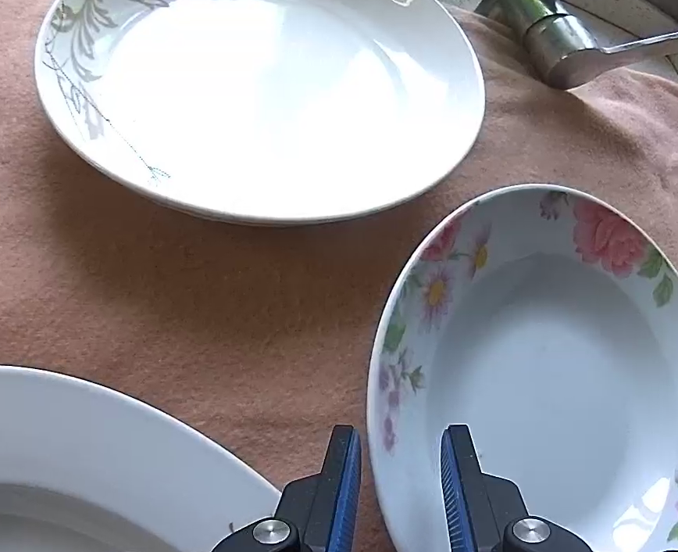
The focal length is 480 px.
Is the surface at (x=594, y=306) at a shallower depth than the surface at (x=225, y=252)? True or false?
False
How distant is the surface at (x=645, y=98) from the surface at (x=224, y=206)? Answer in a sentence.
Going straight from the surface at (x=224, y=206) to the surface at (x=645, y=98) covers 33.9 cm.
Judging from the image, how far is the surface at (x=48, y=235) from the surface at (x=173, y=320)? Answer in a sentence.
The straight-line distance between the surface at (x=48, y=235) and the surface at (x=173, y=320) is 5.4 cm.
